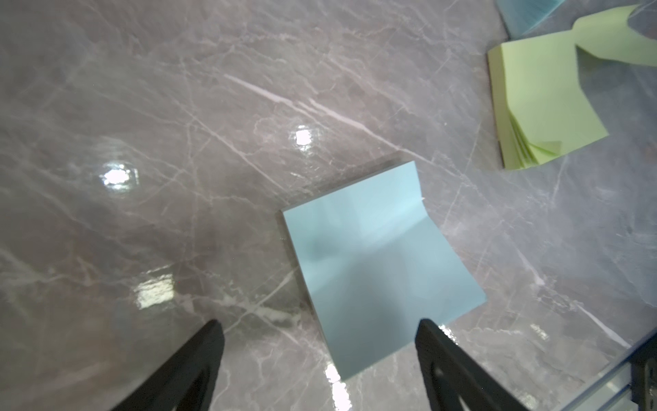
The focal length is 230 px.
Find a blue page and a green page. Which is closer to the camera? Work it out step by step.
Blue page: pixel (377, 216), depth ≈ 12.2 cm
Green page: pixel (592, 26), depth ≈ 18.0 cm
Depths: 12.2 < 18.0
Answer: blue page
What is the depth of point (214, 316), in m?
0.111
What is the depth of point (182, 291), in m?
0.106
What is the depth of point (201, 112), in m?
0.104
